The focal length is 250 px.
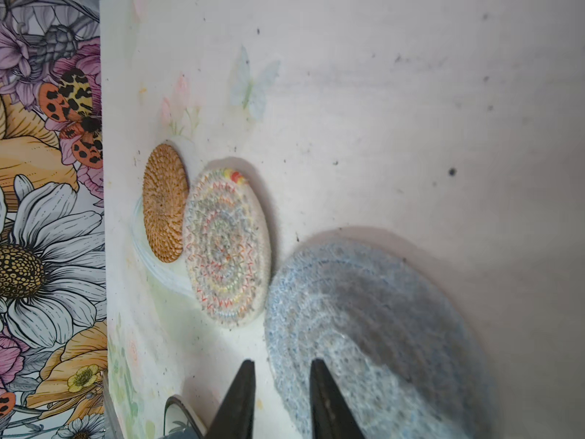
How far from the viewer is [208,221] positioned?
0.580 feet

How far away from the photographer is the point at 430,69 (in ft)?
0.288

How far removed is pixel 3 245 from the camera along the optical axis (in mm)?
393

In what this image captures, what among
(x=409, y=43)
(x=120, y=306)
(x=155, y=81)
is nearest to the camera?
(x=409, y=43)

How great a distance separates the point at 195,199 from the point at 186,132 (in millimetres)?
60

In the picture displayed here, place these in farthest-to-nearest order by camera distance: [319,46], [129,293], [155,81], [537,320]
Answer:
[129,293] → [155,81] → [319,46] → [537,320]

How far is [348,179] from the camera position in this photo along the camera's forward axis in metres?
0.108

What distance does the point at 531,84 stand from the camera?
0.237ft

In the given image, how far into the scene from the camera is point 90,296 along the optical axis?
1.656 feet

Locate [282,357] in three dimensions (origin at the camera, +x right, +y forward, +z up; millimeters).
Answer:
(-6, 133, -72)

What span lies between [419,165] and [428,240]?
0.025 meters

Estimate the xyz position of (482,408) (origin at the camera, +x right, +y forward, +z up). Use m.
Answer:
(0.058, 0.075, -0.054)

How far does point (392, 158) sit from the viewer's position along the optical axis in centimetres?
9.7

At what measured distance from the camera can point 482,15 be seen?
7.9cm

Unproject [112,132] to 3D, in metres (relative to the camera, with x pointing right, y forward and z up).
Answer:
(-0.271, 0.363, 0.121)

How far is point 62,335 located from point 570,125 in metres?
0.737

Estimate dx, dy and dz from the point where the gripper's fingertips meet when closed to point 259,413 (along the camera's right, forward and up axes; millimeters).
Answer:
(-17, 67, -67)

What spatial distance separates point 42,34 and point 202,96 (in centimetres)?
41.8

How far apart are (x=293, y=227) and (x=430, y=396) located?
0.280 ft

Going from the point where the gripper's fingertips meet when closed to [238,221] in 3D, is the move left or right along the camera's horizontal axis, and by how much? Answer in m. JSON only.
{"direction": "left", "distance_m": 0.028}

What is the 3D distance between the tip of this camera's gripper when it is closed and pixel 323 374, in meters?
0.020

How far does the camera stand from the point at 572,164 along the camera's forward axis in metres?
0.067

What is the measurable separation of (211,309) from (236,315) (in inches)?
1.22

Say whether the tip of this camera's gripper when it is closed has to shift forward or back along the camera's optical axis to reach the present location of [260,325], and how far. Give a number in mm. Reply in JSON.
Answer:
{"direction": "forward", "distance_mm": 61}

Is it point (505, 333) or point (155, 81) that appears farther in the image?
point (155, 81)

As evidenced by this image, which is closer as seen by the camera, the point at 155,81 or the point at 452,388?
the point at 452,388

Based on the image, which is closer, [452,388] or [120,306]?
[452,388]
